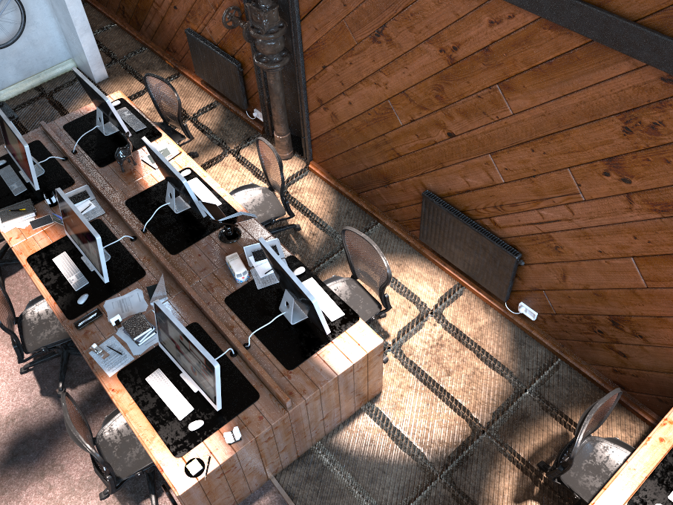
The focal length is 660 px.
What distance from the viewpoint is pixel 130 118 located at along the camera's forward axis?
257 inches

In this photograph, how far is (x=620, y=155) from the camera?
398 centimetres

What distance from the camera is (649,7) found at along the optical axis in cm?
334

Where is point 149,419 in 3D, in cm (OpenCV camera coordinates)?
(-126, 113, 443)

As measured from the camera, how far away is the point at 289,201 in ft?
22.2

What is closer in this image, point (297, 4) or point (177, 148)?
point (297, 4)

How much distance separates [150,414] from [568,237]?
3158mm

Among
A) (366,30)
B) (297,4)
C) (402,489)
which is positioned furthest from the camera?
(297,4)

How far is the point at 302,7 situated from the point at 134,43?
13.3 feet

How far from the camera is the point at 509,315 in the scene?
569 centimetres

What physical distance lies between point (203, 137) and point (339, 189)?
5.99ft

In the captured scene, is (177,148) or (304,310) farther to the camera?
(177,148)

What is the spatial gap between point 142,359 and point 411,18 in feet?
10.2

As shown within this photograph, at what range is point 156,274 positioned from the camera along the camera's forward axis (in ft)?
17.2

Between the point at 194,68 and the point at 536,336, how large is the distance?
16.4ft

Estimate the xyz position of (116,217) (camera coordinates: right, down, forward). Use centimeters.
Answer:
(-191, -31, 568)

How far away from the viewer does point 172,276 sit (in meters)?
5.19

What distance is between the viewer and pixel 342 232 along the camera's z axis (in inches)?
203

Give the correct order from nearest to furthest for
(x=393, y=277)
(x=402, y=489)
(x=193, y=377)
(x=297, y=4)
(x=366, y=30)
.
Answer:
(x=193, y=377) → (x=402, y=489) → (x=366, y=30) → (x=297, y=4) → (x=393, y=277)

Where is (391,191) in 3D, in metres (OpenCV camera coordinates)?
(0.51, -0.57, 6.16)

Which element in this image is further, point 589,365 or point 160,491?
point 589,365

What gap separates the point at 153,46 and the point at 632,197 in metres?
6.61

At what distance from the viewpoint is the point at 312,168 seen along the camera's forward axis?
699 centimetres
